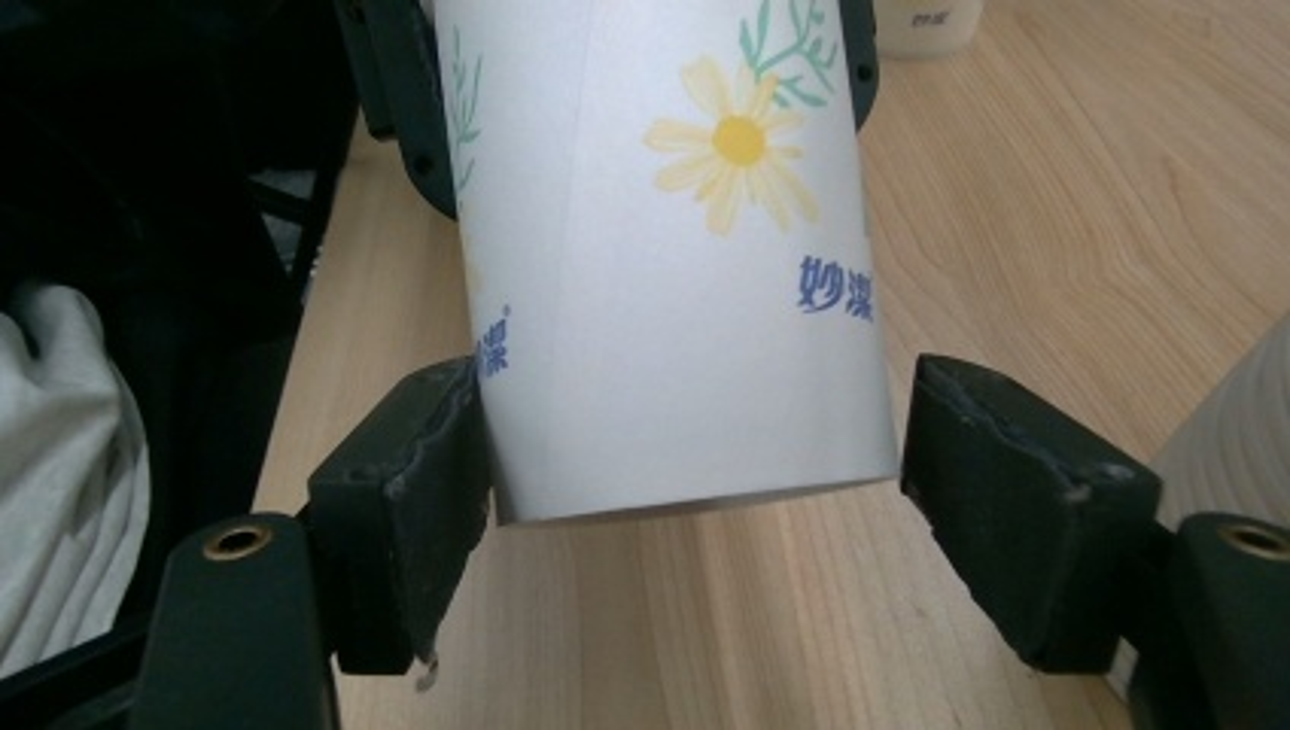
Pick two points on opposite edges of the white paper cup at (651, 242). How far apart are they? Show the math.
Actual size ≈ 5.3 cm
Opposite edges: (468, 265), (863, 216)
Apparent size = √((863 − 468)² + (265 − 216)²) = 398 px
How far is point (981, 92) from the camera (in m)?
0.289
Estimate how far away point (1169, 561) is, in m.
0.064
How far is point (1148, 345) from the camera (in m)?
0.204
